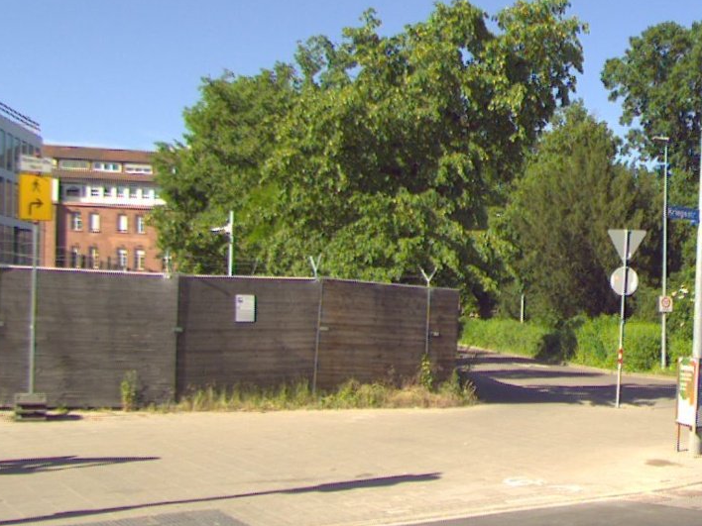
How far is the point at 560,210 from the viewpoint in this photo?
4815 centimetres

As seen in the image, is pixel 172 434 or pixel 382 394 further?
pixel 382 394

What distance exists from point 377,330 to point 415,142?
4229mm

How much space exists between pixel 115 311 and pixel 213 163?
23974 mm

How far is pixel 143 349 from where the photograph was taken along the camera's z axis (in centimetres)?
1641

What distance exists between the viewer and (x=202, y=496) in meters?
9.27

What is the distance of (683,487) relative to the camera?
10014 mm

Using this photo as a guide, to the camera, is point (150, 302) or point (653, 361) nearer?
point (150, 302)

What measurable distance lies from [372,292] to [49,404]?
5.48m

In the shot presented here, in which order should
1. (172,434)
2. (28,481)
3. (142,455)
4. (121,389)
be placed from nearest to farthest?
(28,481) → (142,455) → (172,434) → (121,389)

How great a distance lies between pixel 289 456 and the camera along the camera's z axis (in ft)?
38.5

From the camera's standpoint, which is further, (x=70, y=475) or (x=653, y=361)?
(x=653, y=361)

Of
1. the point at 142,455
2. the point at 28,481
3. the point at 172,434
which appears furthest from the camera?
the point at 172,434

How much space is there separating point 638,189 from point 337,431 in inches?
1536

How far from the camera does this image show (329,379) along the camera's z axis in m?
17.5

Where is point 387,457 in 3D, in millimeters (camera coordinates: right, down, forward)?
(429, 2215, 11713)

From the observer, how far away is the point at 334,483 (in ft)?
32.8

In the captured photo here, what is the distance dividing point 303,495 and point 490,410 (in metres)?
8.41

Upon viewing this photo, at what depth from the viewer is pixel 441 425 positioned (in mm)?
14754

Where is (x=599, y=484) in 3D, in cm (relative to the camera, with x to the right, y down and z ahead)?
(260, 225, 1000)

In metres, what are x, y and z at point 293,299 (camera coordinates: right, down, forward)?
(-0.93, 0.62, 17.28)

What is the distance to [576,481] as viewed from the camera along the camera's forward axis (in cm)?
1015

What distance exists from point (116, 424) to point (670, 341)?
99.8 ft
